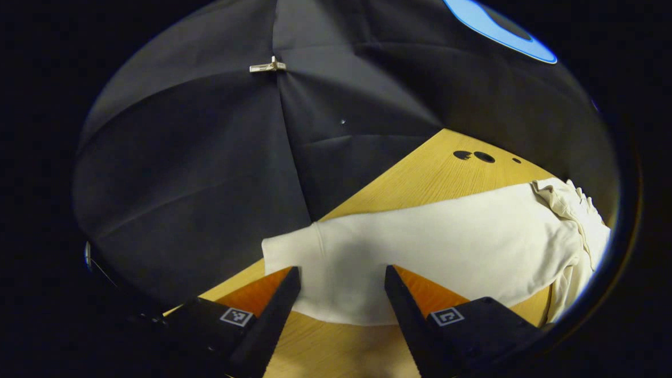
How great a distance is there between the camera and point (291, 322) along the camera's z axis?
0.12 metres

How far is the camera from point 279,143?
507mm

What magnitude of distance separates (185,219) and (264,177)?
0.29 m

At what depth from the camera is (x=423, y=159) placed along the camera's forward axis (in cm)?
30.8

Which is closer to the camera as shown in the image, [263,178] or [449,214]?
[449,214]

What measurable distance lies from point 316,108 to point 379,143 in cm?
21.6

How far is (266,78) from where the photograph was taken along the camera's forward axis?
391 millimetres

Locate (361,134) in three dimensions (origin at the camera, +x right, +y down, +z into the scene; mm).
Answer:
(74, -184, 512)

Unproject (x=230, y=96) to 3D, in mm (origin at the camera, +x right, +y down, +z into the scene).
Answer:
(-275, -276, 357)

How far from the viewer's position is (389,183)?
0.864 ft

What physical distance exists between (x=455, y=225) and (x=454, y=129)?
1.259 ft

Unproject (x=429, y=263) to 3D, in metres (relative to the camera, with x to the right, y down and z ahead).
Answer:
(0.092, 0.082, 0.149)

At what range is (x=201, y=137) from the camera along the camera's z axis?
1.165 ft

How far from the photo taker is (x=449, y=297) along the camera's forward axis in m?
0.08

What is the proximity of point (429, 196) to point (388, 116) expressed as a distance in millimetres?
337

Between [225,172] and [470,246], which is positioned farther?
[225,172]

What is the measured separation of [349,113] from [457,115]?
300 millimetres

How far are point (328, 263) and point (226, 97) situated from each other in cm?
48.6

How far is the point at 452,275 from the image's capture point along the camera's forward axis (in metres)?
0.13

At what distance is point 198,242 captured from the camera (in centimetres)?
43.5

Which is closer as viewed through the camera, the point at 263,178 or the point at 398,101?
the point at 398,101

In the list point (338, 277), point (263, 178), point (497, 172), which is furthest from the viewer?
point (263, 178)

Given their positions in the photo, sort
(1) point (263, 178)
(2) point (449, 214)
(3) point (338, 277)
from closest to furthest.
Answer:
(3) point (338, 277) → (2) point (449, 214) → (1) point (263, 178)
